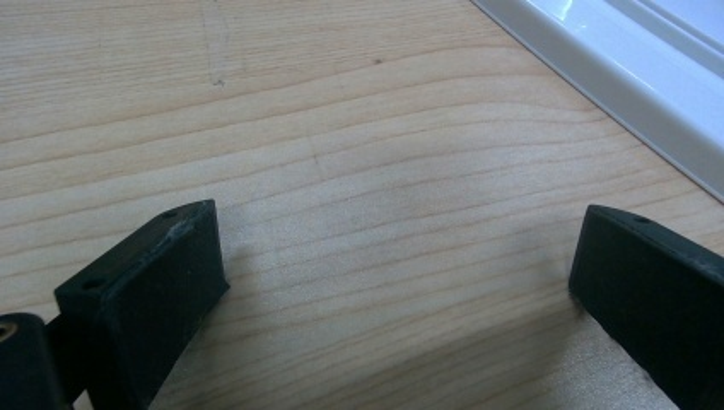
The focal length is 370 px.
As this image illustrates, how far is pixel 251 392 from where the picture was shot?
3.36 inches

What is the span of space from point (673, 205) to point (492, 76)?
0.067m

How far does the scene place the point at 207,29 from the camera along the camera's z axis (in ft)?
0.447

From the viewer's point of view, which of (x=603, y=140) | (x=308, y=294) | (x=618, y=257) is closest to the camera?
(x=618, y=257)

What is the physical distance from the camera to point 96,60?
12.9 cm

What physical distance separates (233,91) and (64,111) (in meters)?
0.054

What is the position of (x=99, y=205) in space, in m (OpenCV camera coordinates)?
(-0.075, 0.000, 0.105)

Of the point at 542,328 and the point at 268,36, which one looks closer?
the point at 542,328

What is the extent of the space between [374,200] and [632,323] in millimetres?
65

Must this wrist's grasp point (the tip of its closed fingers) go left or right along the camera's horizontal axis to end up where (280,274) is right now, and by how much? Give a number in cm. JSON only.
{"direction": "left", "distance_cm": 3.1}

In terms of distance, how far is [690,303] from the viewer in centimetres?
6.1

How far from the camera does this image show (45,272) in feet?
0.317

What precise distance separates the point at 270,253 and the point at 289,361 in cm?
2.8

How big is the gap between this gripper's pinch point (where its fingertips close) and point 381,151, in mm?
24

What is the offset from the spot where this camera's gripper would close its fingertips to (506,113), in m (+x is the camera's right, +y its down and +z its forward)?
(0.038, -0.037, 0.007)

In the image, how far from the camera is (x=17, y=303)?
93 millimetres

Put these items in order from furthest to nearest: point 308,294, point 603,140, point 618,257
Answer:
1. point 603,140
2. point 308,294
3. point 618,257

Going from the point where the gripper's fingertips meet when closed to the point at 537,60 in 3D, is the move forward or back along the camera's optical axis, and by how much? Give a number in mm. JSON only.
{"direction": "forward", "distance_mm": 18}

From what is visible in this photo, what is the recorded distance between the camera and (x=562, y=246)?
0.101 m

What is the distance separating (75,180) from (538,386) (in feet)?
0.451

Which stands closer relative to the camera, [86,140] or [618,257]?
[618,257]

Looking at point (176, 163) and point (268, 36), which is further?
point (268, 36)

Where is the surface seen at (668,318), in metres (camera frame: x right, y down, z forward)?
(0.054, 0.020, 0.065)

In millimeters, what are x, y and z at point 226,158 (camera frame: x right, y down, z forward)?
(-41, -14, 112)

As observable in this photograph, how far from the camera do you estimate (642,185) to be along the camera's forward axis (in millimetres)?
110

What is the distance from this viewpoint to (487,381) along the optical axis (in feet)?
0.285

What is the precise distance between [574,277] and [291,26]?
0.124 m
